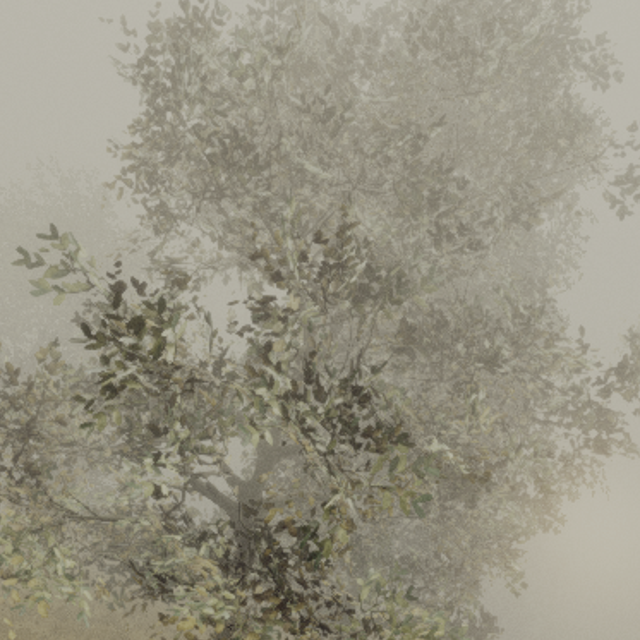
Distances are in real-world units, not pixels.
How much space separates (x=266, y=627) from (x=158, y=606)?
1375 cm

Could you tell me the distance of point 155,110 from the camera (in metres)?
7.46

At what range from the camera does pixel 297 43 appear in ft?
23.2

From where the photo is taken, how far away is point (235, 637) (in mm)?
6484

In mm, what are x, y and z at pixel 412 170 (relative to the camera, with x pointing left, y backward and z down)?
(-1321, -7565, -2057)

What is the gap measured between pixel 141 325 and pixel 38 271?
23705 mm

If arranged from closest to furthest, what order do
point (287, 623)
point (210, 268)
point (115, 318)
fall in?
point (115, 318)
point (287, 623)
point (210, 268)

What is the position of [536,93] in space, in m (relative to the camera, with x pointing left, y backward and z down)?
(-3.84, -9.49, -3.98)

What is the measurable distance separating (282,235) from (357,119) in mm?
5923

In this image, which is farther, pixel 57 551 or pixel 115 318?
pixel 57 551

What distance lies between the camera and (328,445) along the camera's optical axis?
217 inches

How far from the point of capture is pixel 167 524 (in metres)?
8.87

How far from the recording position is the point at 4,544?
6965mm

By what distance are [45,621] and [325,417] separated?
36.9ft

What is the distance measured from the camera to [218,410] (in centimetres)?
755

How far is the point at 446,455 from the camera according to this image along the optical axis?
6.97m

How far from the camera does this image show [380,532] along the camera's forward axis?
1318 centimetres

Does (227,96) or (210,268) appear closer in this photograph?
(227,96)

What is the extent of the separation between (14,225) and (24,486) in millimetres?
19679

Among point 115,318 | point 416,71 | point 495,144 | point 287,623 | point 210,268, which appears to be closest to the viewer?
point 115,318
